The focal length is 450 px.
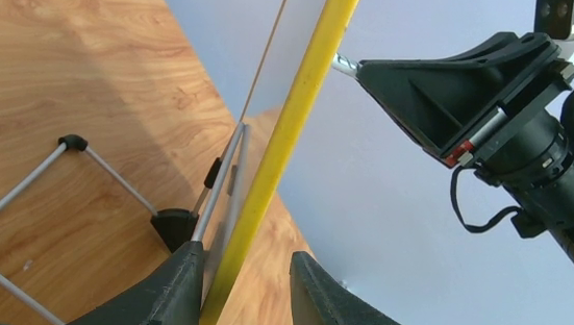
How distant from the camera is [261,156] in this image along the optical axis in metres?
0.12

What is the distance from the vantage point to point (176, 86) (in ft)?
1.98

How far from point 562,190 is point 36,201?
37.4 cm

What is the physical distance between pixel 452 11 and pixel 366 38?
0.435 ft

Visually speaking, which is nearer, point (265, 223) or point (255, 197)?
point (255, 197)

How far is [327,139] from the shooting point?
807mm

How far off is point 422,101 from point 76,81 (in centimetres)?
29.7

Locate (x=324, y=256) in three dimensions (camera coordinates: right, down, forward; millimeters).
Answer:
(70, 181, 860)

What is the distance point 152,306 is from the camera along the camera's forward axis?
8.6cm

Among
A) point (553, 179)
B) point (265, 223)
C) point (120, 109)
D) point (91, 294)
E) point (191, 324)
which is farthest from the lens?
point (265, 223)

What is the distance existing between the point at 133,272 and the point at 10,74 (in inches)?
6.99

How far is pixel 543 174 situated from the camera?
0.34m

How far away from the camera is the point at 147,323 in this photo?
77mm

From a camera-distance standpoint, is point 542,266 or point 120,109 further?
point 542,266

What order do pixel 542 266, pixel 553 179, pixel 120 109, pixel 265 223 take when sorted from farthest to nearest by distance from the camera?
pixel 542 266, pixel 265 223, pixel 120 109, pixel 553 179

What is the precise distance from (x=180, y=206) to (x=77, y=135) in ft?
0.46

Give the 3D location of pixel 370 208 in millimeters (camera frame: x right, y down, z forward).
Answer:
(148, 85, 824)

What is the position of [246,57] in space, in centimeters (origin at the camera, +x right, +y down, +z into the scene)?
(-7.3, -18.1, 79.7)

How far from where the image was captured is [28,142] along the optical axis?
1.018 feet

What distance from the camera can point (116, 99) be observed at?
447 mm

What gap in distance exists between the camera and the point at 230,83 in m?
0.81

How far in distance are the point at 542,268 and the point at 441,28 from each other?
1.453 ft

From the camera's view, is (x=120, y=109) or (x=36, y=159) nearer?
(x=36, y=159)
